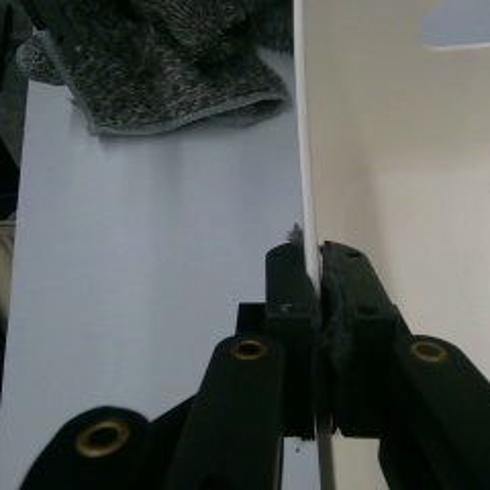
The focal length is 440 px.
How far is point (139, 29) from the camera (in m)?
0.25
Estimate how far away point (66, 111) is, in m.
0.29
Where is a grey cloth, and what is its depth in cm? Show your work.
Location: (164, 68)
Edge pixels: (19, 67), (266, 67)
Size in the image = 266 - 19 = 247 px
Physical size ≈ 14.1 cm
Distance from the camera = focal length * physical size / size in the image = 440 * 14.1 / 247 = 25.1 cm
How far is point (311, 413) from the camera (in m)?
0.08
